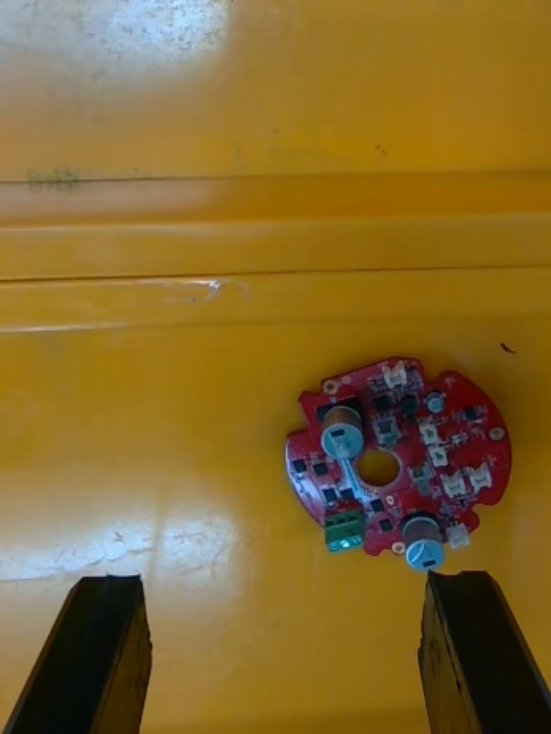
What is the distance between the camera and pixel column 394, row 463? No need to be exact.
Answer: Roughly 27 cm.
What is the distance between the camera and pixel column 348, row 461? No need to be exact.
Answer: Roughly 26 cm.
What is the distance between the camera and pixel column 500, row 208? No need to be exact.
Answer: Roughly 17 cm.
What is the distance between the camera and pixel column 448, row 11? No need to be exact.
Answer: Roughly 20 cm.
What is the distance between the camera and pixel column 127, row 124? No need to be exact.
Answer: Roughly 22 cm.
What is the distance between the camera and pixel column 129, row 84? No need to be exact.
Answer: Roughly 21 cm.
